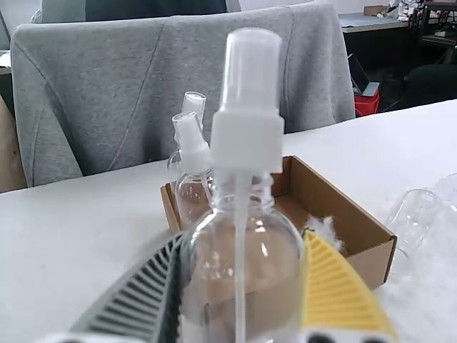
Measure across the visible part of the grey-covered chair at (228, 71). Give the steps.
True span ~ 50.9 cm
Opposite edges: (15, 107), (345, 52)
Span in pixels = sqrt((345 - 15)**2 + (107 - 52)**2) = 335 px
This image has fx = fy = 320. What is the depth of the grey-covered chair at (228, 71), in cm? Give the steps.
Depth = focal length * true span / span in pixels = 320 * 50.9 / 335 = 48.6 cm
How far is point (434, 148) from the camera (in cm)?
43.9
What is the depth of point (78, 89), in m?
0.436
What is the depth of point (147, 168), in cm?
47.4
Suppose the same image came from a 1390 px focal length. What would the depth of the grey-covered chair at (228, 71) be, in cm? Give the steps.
Depth = focal length * true span / span in pixels = 1390 * 50.9 / 335 = 211.2 cm
